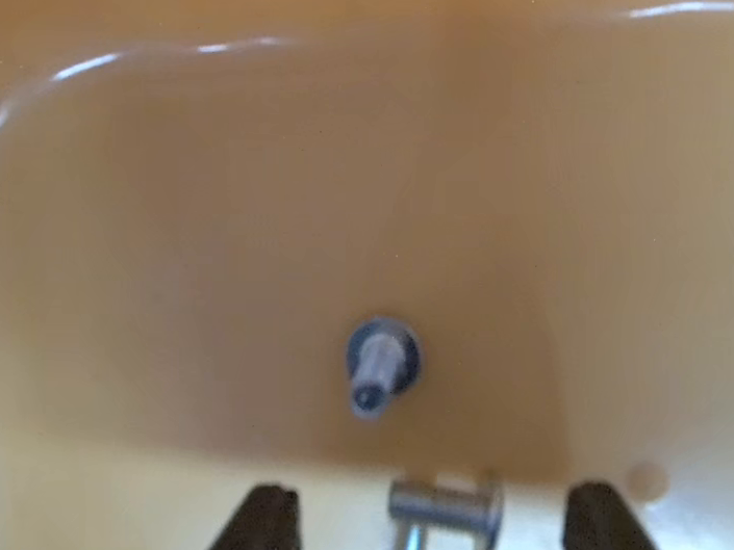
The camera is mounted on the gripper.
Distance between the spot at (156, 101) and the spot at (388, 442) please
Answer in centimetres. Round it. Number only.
6
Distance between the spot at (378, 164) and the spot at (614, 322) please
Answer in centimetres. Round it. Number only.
4
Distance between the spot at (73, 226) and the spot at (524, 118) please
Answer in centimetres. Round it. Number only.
7
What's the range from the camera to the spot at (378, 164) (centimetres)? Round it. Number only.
10
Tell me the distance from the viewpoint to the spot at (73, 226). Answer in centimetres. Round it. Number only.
11
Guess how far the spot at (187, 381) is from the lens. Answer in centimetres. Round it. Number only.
11
